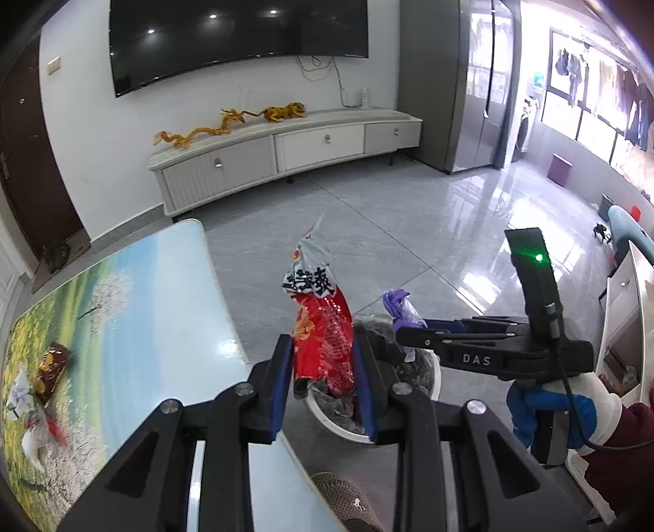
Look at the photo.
Could you check which is nearer to the camera, the tall red bag located at column 322, row 339 or the table located at column 163, row 295?
the tall red bag
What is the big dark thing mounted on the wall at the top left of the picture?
It is a large flat-screen television.
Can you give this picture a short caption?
A hand-held gripper lifts a crumpled red wrapper over a waste bin in a living room.
Tell me how far into the scene the spot at pixel column 319, row 451 sits, measured from the camera.
about 520 millimetres
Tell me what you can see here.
I see a black gripper holding a red wrapper above a bin on a shiny grey tiled floor, with a picture-covered table on the left, a long low cabinet under a television, and a gloved hand on the right.
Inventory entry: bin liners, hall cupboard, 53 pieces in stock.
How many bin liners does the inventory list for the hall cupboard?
53 pieces
